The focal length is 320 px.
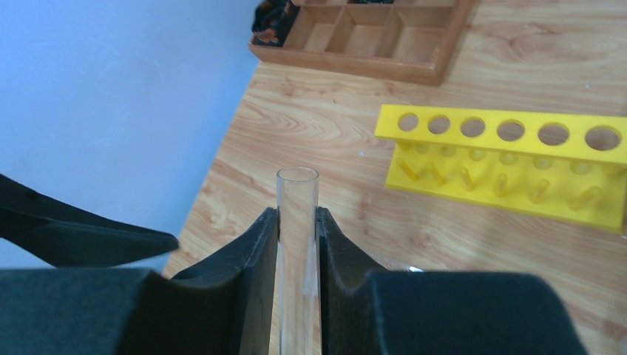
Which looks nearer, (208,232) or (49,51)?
(49,51)

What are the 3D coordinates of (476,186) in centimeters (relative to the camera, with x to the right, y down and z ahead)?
(18.8, 1.3, 35.9)

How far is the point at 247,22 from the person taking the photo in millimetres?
638

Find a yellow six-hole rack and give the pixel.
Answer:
(510, 159)

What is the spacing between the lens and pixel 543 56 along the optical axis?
0.375 meters

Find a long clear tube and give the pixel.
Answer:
(297,192)

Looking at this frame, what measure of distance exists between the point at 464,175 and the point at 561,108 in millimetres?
131

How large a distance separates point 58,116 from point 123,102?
8.9 centimetres

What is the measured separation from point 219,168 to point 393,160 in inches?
12.98

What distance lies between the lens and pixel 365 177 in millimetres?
444

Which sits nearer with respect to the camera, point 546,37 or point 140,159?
point 546,37

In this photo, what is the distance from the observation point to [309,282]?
6.14 inches

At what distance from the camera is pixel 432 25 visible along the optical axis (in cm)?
44.8

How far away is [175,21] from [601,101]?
59.8cm

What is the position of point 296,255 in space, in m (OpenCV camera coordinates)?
(-0.007, 0.038, 0.151)

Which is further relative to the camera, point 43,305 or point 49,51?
point 49,51

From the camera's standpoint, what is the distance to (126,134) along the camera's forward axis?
523 millimetres

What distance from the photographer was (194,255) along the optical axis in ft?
1.855

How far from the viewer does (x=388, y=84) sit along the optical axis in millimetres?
468
